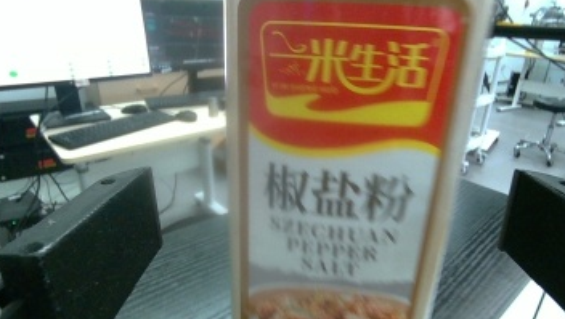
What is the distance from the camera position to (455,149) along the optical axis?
91 millimetres

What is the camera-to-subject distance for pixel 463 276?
1.780 feet

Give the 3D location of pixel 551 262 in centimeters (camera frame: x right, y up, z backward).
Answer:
(6.0, -2.3, -7.5)

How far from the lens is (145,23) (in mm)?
1437

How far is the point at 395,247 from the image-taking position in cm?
9.8

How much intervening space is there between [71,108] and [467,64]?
1.614 m

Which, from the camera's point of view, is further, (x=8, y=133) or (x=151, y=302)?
(x=8, y=133)

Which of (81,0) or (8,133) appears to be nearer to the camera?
(81,0)

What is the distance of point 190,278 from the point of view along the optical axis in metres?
0.552

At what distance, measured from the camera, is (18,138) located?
2.168 m

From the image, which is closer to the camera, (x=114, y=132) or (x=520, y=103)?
(x=114, y=132)

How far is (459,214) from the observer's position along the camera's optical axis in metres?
0.721

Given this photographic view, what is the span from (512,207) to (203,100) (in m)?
1.651

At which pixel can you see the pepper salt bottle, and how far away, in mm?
[347, 175], 93 mm

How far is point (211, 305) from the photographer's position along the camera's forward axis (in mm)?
503

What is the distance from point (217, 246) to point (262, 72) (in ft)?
1.897

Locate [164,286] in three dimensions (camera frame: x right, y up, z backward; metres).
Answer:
(-0.181, -0.195, -0.536)

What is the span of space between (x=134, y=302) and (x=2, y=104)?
2403 mm
